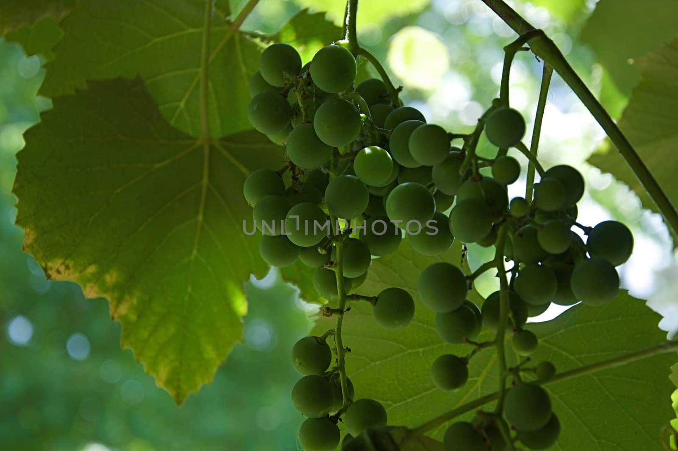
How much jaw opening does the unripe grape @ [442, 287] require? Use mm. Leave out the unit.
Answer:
13
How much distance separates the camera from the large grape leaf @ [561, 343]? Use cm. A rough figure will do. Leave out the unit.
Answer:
32
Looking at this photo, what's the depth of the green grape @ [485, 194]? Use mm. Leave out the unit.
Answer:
247
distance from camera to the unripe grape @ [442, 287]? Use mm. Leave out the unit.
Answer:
240
